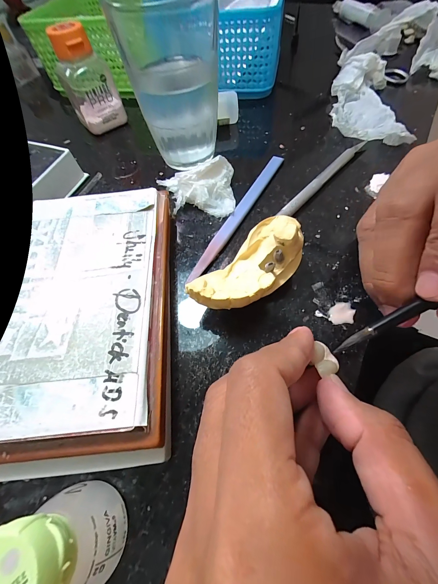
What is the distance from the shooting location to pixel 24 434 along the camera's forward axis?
0.302ft

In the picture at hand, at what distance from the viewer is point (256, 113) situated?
27.2 cm

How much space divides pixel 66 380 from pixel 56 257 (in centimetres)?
7.3

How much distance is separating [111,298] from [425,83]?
38.0 cm

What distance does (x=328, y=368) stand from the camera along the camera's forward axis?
103 millimetres

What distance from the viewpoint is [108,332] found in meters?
0.11

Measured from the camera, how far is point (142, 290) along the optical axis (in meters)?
0.12

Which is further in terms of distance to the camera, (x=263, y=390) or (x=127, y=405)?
(x=127, y=405)

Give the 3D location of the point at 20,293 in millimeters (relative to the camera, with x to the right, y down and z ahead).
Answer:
(-103, 1, 128)

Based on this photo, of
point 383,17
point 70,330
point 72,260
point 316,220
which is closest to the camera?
point 70,330

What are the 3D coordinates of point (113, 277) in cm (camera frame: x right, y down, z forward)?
(-5.5, -0.8, 12.9)

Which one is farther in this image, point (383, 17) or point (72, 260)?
point (383, 17)

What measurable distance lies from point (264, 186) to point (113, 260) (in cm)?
12.3

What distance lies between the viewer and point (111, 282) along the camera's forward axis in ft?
0.42

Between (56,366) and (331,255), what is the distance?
0.16 meters

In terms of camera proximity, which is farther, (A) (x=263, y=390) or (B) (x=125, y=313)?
(B) (x=125, y=313)

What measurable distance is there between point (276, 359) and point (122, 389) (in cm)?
6.4

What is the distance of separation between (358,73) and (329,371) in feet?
0.95

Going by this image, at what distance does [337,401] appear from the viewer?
0.09 metres

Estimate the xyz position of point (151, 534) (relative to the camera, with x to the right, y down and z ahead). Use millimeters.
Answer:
(-26, 93, 94)

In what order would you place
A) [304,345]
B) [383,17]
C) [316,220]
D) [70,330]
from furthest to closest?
[383,17] → [316,220] → [70,330] → [304,345]

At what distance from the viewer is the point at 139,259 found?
13.5 cm

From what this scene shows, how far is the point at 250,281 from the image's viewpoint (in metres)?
0.13
